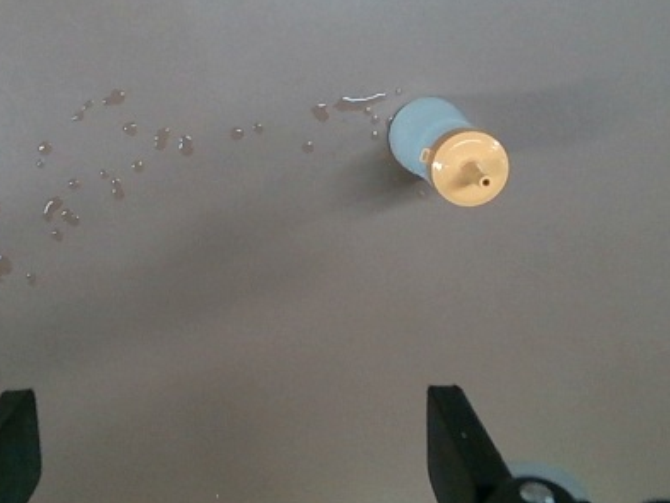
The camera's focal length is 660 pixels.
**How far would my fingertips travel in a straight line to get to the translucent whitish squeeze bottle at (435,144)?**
335 millimetres from the fingertips.

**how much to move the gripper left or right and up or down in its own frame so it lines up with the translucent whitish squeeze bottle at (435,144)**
Go 125 millimetres right and 33 millimetres up.

